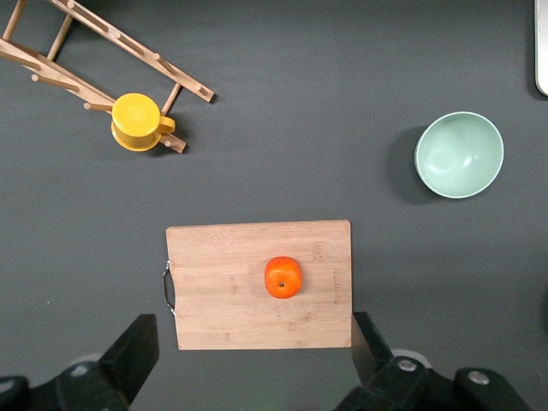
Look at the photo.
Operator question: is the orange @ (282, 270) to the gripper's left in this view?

No.

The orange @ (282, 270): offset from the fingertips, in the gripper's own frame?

2.0 cm right, 7.0 cm down and 37.2 cm forward.

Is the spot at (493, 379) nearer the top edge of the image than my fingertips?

No.

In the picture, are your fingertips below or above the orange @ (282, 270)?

Below.

